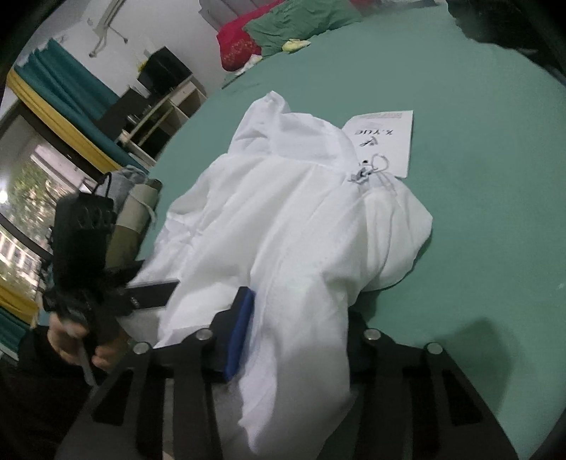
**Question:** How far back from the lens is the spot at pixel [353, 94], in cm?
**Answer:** Approx. 24 cm.

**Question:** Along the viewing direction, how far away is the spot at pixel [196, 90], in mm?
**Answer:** Approx. 1615 mm.

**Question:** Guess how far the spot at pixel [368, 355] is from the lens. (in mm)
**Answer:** Approx. 72 mm.

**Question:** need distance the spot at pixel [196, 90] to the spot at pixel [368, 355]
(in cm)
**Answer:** Approx. 228 cm.

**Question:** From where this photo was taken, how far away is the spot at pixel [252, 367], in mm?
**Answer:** Approx. 84 mm.

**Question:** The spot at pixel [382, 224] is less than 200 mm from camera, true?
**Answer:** Yes.

